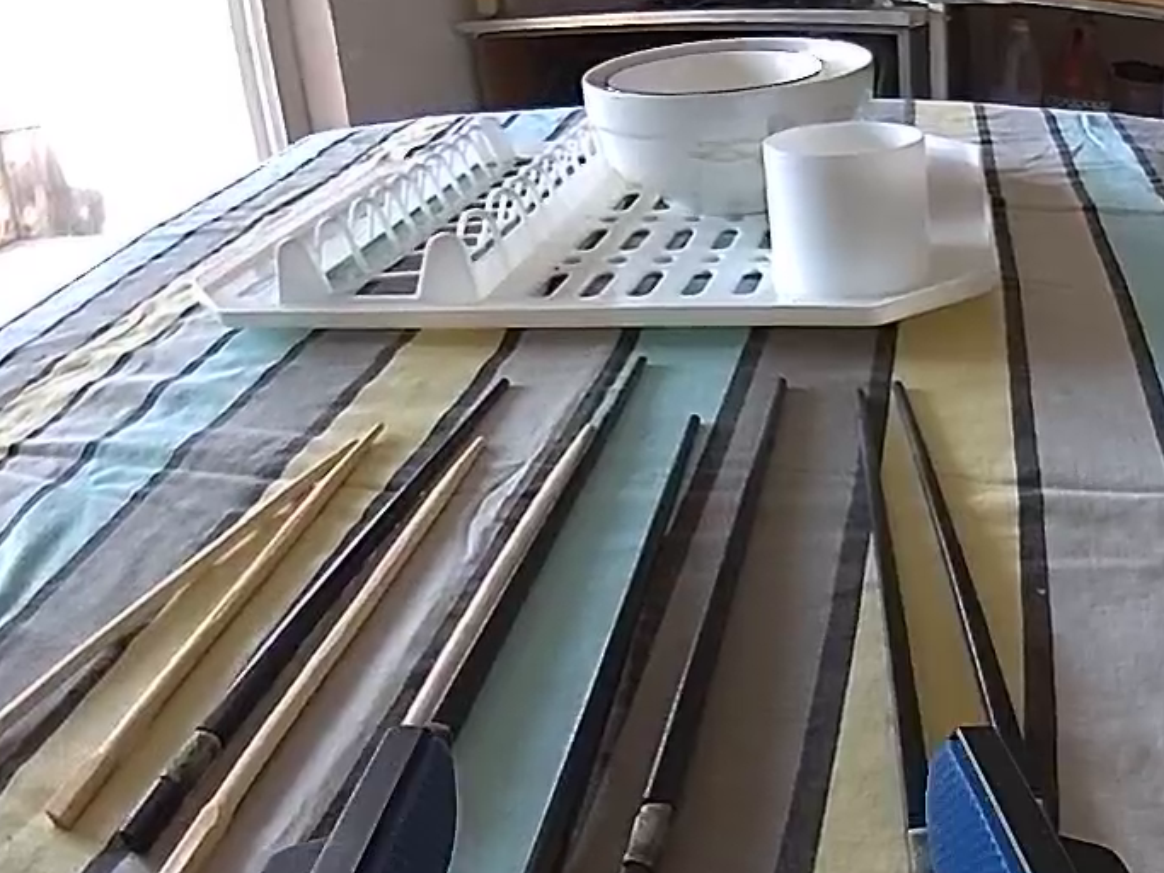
To grasp the white cup, the gripper must open about 65 millimeters.
The white cup is at a depth of 392 millimeters.
